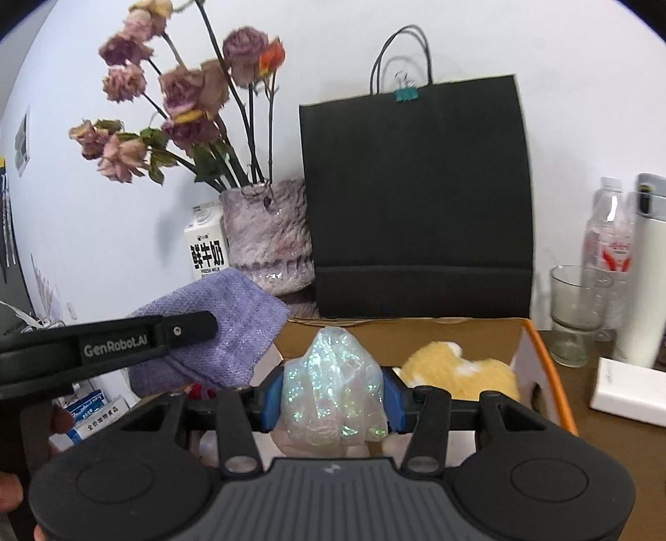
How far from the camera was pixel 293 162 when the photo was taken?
450 millimetres

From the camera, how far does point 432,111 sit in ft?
0.879

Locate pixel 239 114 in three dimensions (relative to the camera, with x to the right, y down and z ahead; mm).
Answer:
(-161, -315, 441)

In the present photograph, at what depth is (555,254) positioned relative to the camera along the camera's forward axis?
35.6 cm

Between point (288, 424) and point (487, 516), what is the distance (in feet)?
0.272

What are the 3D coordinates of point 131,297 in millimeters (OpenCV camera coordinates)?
(-599, -8, 774)

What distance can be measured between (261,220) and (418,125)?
0.217 metres

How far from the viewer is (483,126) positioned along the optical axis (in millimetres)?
244

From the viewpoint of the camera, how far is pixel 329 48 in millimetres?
352

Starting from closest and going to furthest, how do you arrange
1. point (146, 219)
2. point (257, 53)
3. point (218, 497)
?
point (218, 497) → point (257, 53) → point (146, 219)

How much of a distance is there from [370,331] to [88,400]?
1517 mm

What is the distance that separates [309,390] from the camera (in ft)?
0.378

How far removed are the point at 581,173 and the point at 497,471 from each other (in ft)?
1.469

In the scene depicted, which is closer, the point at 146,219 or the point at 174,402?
the point at 174,402

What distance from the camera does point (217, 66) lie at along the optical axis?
0.801ft

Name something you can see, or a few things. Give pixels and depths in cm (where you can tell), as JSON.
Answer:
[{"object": "clear glass", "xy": [577, 316]}, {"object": "matte black paper bag", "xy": [416, 200], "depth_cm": 30.9}, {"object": "plastic bottle", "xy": [610, 237]}, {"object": "fluffy yellow plush toy", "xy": [462, 371], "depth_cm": 20.6}, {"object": "white thermos", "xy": [647, 271]}, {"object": "cardboard box", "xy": [541, 354], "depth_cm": 22.7}]

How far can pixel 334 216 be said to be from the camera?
0.348 meters

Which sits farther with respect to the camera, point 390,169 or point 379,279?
point 379,279
